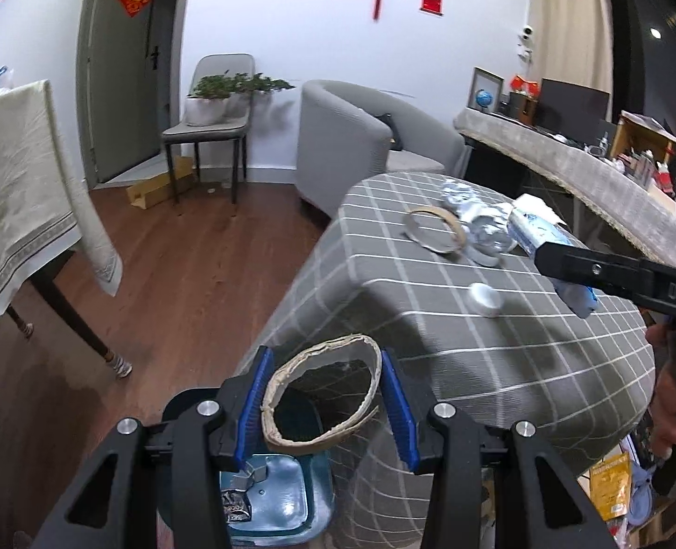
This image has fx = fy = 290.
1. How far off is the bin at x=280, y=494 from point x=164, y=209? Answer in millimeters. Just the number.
1414
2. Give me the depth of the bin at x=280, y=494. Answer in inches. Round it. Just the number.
18
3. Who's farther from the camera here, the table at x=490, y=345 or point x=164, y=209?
point x=164, y=209
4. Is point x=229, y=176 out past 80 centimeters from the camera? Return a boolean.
true
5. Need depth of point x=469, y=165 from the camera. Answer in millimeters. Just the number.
1480
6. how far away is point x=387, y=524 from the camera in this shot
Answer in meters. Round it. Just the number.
0.20
